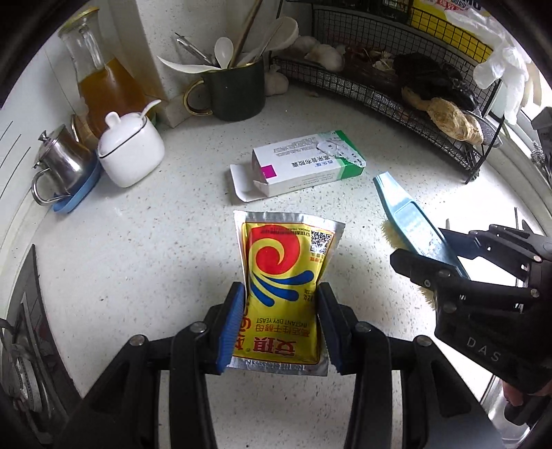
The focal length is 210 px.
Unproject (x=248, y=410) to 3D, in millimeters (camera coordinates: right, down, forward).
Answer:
(-23, 136, 115)

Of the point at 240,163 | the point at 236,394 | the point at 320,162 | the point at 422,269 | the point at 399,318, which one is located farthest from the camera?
the point at 240,163

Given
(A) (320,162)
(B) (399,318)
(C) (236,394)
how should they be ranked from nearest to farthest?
1. (C) (236,394)
2. (B) (399,318)
3. (A) (320,162)

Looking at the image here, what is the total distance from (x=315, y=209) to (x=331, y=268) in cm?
5.7

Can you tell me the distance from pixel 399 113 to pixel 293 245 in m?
0.258

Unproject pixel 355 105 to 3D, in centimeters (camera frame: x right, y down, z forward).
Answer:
(12.5, -20.1, 27.8)

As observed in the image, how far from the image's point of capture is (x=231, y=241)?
0.589 ft

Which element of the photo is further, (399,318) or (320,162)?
(320,162)

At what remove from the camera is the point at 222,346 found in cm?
6.5

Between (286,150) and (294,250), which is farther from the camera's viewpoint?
(286,150)

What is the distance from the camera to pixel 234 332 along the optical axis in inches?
3.18

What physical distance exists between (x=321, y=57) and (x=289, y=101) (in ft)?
0.298

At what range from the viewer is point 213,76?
7.69 inches

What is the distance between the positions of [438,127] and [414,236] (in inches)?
6.96

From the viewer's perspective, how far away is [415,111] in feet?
0.674

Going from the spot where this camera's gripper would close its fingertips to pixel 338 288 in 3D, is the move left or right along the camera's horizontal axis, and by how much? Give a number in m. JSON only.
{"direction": "right", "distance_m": 0.049}

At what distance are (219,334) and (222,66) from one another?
30.9 cm

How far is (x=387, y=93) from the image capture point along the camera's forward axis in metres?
0.217

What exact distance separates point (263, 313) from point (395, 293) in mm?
118

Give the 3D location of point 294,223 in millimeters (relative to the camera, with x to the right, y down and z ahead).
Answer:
(9, -4, 115)

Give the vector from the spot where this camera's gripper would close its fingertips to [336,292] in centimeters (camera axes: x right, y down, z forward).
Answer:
(4.7, 1.4, 2.5)

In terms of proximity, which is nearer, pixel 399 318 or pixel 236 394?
pixel 236 394

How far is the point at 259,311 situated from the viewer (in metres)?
0.101

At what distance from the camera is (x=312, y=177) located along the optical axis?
0.612ft

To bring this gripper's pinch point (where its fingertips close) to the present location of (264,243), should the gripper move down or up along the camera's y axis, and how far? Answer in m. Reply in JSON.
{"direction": "up", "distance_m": 0.028}

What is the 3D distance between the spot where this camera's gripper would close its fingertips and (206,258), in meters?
0.075

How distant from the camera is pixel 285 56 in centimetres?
25.6
